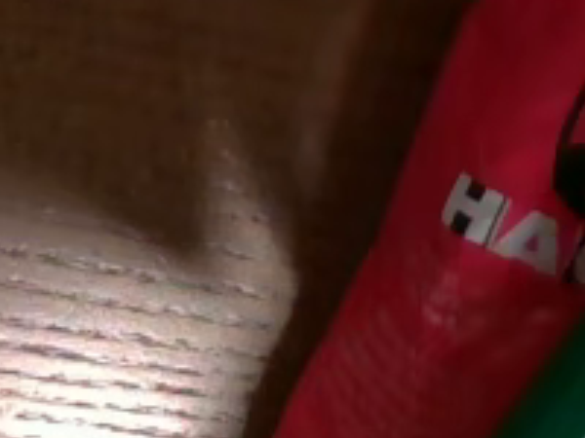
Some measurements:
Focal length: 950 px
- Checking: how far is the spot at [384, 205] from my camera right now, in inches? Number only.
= 4.8
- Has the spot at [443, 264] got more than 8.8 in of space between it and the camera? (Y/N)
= N.
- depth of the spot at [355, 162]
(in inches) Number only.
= 4.8
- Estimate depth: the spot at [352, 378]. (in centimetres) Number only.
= 10.1
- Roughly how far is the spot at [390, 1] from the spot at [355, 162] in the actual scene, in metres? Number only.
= 0.020
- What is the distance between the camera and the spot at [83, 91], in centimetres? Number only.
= 11.1
